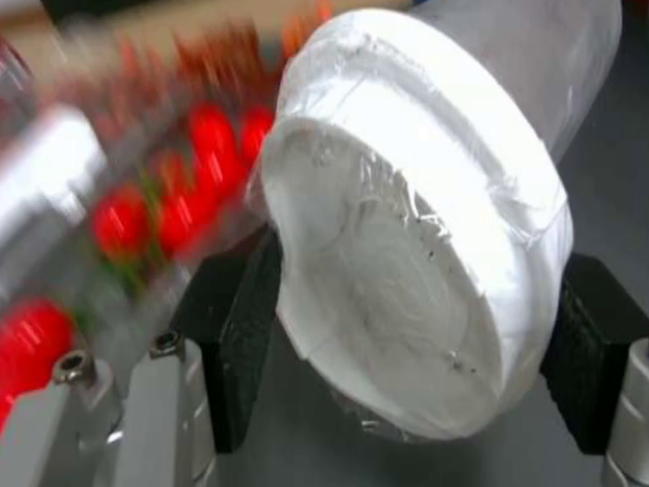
Prompt: Depth to the surface at [16, 5], please. (in centimeters) No need to be exact.
Response: 60cm

Prompt: I need to know: is the surface at [20, 360] nearer the camera than the surface at [461, 457] is?
Response: nope

Prompt: please estimate depth for the surface at [436, 460]
(in centimeters) No need to be exact.
Response: 15cm

Prompt: how far is it the surface at [16, 5] to the surface at [20, 360]
(in centimeters) No need to be exact.
Response: 57cm

